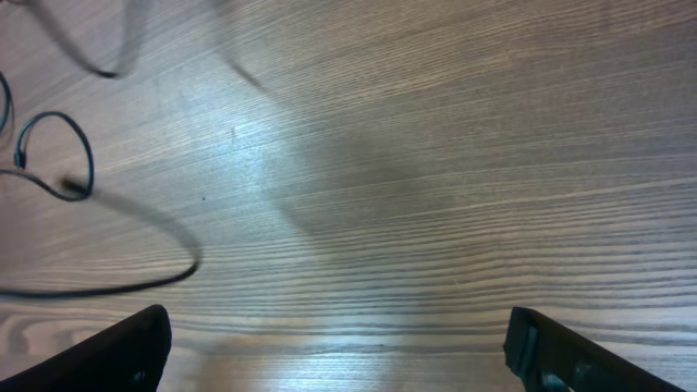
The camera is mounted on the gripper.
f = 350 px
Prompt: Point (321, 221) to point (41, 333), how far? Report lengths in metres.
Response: approx. 0.57 m

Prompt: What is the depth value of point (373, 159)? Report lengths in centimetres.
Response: approx. 36 cm

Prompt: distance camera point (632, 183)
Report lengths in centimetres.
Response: approx. 29 cm

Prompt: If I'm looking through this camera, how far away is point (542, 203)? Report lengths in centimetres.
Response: approx. 32 cm

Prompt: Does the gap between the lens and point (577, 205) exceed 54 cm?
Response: no

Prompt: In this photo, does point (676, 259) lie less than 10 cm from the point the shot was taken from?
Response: no

